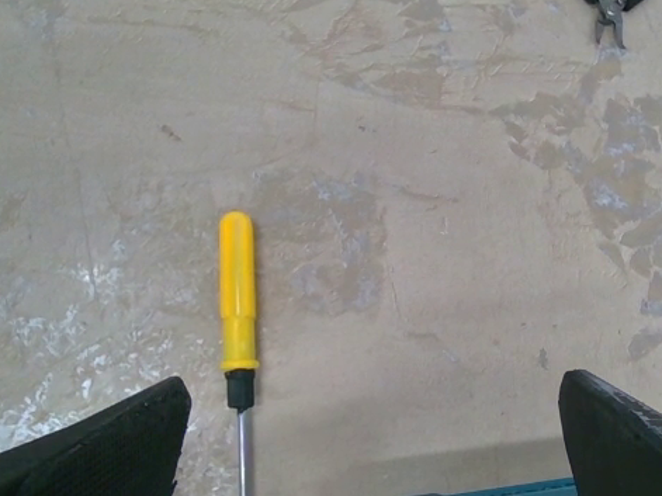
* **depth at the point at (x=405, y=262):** 33.2 centimetres
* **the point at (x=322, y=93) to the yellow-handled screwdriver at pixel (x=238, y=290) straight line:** 12.7 centimetres
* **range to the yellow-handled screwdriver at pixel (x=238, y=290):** 30.9 centimetres
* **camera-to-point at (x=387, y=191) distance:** 34.2 centimetres
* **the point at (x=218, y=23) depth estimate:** 36.4 centimetres
